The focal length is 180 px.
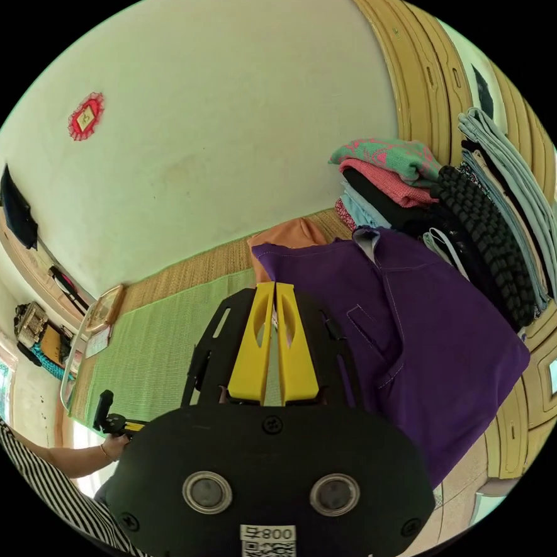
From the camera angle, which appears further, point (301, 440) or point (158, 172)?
point (158, 172)

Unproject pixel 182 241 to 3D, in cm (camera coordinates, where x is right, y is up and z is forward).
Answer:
(-52.8, 21.0, 87.8)

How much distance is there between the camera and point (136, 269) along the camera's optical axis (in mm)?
927

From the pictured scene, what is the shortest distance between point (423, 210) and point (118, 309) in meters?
1.571

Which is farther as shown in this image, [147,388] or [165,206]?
[165,206]

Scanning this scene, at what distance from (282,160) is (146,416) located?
3.776 ft

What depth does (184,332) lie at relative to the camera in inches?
23.87

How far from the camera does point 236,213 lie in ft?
2.748

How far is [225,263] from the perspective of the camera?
82.6cm

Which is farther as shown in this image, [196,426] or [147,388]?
[147,388]

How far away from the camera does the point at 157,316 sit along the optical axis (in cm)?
71.0

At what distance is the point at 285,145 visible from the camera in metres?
0.648

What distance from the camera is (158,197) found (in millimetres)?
686

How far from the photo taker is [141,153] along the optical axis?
0.518 meters

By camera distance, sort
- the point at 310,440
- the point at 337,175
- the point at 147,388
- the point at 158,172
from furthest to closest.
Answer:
the point at 337,175 → the point at 158,172 → the point at 147,388 → the point at 310,440

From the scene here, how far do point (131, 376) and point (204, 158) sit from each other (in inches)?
38.70

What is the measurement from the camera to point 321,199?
33.71 inches

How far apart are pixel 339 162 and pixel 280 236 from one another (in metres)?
0.429

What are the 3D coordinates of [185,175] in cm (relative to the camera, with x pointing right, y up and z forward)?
(-40.8, 46.6, 65.1)

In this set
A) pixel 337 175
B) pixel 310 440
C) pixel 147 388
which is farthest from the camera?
pixel 337 175

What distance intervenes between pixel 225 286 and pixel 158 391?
1.618ft

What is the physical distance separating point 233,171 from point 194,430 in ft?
2.800

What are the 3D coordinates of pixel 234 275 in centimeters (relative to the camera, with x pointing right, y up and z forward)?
(-18.9, 1.2, 74.2)
